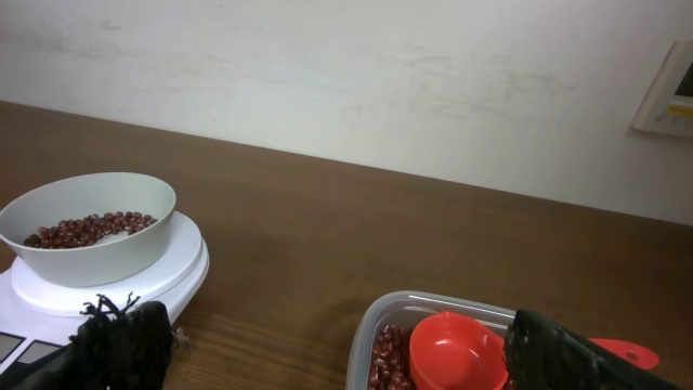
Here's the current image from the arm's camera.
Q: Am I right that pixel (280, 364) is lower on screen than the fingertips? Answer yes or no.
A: Yes.
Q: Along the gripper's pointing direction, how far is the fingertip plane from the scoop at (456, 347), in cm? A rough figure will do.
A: Close to 10 cm.
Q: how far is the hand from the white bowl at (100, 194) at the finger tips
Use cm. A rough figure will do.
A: Close to 33 cm.
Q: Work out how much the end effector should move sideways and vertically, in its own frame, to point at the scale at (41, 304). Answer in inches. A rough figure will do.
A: You'd move 9 in to the left and 4 in down.
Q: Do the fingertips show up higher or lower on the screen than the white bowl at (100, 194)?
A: The fingertips are lower in the 2D image.
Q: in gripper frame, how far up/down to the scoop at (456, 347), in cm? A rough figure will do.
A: For the arm to point straight at the scoop at (456, 347), its up/down shift in gripper coordinates is 12 cm down.
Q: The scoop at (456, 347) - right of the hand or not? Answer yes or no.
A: Yes.
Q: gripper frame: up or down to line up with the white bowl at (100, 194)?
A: The gripper should go down.
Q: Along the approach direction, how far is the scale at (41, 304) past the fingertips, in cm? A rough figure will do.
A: 13 cm.
